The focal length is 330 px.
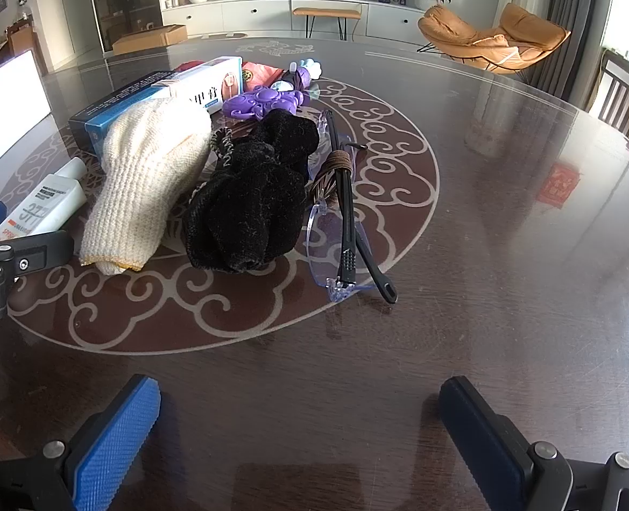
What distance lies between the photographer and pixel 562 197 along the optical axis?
8.62 inches

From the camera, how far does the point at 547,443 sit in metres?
0.063

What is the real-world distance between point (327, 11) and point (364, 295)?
9.016 ft

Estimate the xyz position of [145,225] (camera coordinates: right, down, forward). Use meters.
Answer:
(-0.085, -0.017, 0.155)

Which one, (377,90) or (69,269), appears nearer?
(69,269)

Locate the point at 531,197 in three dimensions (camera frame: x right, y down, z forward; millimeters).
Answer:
(165, -48, 213)

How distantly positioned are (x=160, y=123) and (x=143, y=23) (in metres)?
3.626

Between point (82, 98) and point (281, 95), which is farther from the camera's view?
point (82, 98)

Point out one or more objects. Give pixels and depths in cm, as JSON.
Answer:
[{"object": "bottle", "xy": [42, 210], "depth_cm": 15.3}, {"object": "round table", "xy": [534, 258], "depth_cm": 17.2}, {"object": "glove", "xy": [147, 183], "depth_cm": 15.4}]

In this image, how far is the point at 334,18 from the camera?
2.222m

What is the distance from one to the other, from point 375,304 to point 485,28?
3.140 meters

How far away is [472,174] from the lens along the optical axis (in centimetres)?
22.3

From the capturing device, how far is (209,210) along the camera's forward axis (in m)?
0.129

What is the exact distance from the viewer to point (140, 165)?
15.2 cm

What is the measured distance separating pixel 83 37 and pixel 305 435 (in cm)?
511.3

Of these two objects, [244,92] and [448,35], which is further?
[448,35]

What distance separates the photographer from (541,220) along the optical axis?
196mm

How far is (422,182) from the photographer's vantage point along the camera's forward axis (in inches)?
8.28
